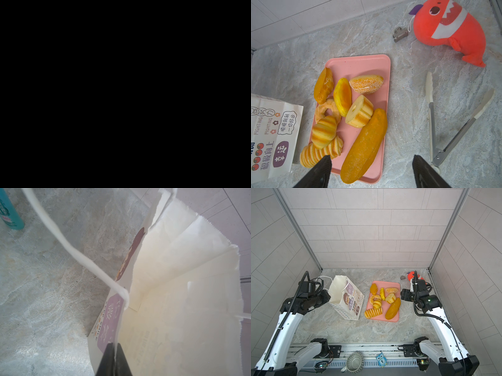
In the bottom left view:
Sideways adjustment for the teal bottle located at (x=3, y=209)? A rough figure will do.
left: 21 cm
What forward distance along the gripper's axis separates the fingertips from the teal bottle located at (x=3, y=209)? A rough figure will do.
~19 cm
